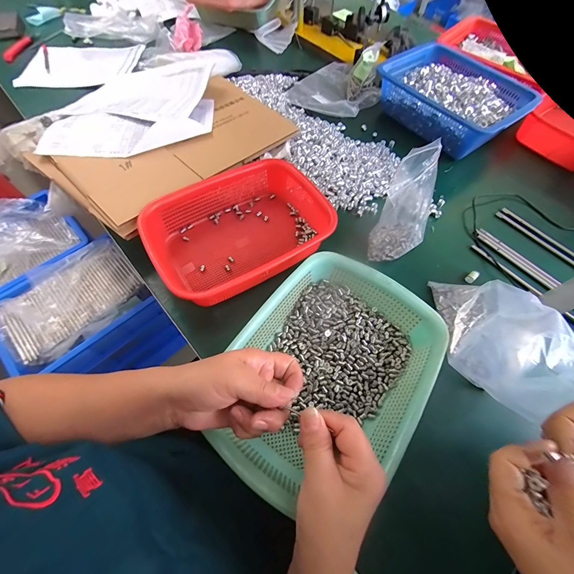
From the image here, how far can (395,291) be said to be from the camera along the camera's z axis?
0.410 m

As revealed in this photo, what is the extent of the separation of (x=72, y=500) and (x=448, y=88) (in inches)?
37.14

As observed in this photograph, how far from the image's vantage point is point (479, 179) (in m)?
0.672

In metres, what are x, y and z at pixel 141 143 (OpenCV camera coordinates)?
(-0.264, -0.260, 0.522)

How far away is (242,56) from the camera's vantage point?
0.934 meters

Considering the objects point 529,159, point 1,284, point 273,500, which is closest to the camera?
point 273,500

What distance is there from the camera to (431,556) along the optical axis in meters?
0.359

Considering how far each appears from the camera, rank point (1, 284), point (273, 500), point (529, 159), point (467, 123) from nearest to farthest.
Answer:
point (273, 500) < point (467, 123) < point (529, 159) < point (1, 284)

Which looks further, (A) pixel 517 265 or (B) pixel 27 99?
(B) pixel 27 99

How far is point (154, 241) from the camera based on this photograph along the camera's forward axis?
473mm

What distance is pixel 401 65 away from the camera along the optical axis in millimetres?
696

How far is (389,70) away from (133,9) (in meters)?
0.860

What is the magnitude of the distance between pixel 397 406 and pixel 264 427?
197 mm

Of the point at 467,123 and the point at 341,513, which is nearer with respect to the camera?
the point at 341,513

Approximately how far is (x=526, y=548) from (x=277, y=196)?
0.549 m

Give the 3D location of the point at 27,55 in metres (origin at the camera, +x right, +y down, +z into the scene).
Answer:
(-0.695, -0.621, 0.773)

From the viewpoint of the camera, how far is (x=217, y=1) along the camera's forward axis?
78.5 cm

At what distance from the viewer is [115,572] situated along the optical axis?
168 mm

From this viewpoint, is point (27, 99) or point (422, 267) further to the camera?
point (27, 99)

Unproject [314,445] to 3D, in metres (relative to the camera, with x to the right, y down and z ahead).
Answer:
(0.022, 0.129, 0.235)

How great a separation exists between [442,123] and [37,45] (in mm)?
1110

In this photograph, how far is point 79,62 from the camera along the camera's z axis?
78.2 cm

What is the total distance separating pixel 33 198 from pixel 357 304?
1127mm
